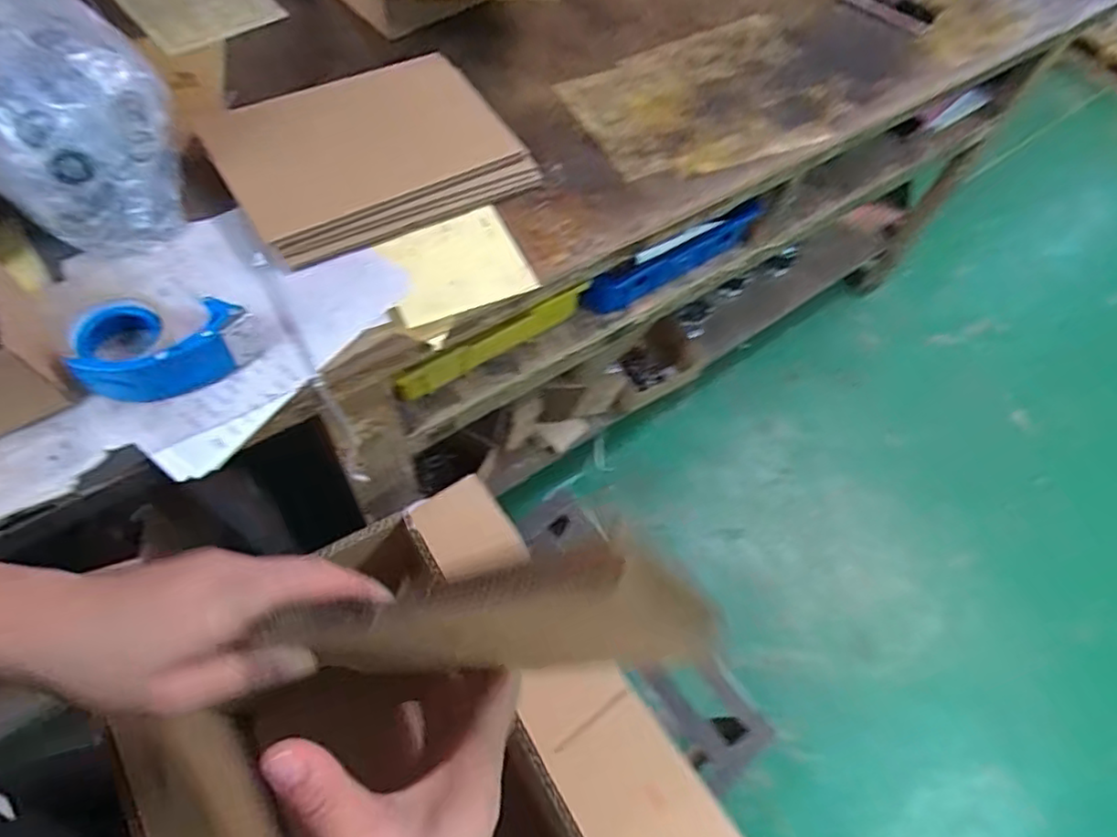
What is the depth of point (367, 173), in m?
0.775
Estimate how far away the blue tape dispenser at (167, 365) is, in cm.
63.4
